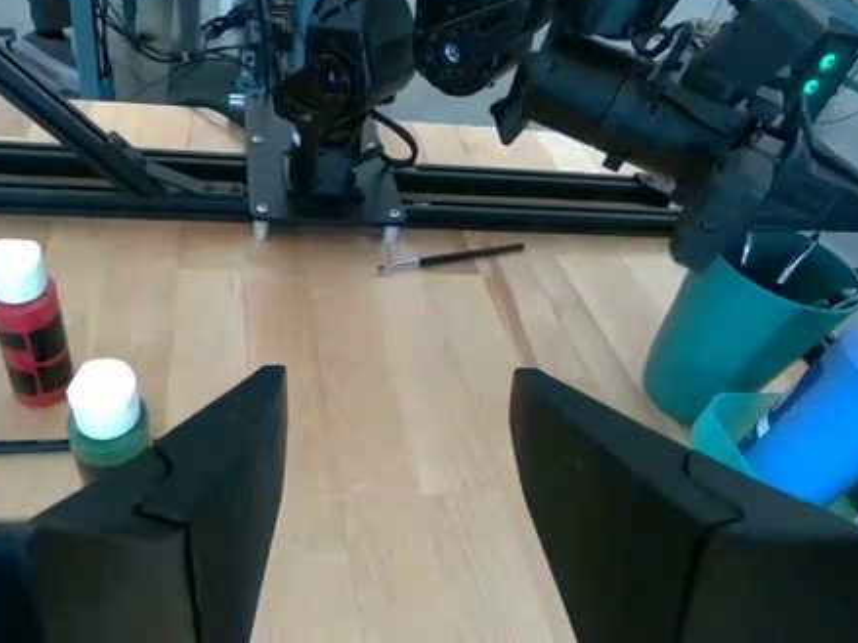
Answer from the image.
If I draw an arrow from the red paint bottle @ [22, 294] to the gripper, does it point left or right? right
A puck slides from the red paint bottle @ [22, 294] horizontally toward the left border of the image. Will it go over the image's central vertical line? no
